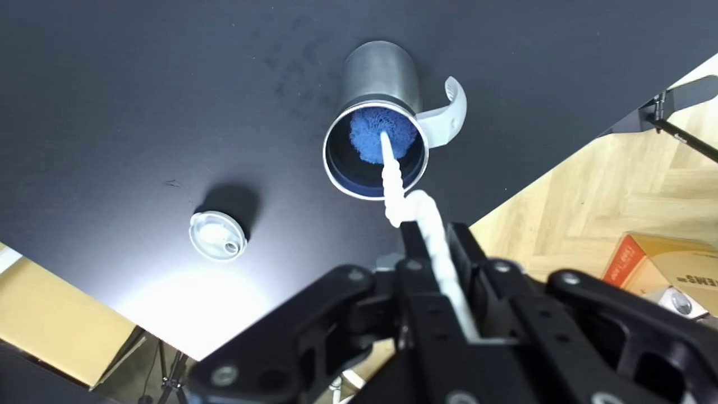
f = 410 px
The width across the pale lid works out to nine centimetres.
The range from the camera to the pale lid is sixty-five centimetres.
